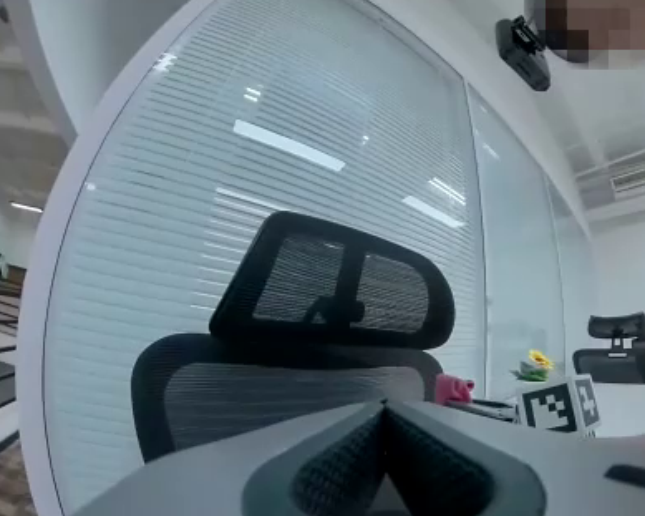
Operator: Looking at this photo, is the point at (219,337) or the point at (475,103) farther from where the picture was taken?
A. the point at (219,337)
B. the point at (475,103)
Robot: B
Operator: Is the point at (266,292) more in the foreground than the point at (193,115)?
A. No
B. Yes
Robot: B
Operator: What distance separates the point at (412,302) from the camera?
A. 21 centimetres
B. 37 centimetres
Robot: B
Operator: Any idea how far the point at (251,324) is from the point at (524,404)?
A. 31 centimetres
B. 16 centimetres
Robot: A
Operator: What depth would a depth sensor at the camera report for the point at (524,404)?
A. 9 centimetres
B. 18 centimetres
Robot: B
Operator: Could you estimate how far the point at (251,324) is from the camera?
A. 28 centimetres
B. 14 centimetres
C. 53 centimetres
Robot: A
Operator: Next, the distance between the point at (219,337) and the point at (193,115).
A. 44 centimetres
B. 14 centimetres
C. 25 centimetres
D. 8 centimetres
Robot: A
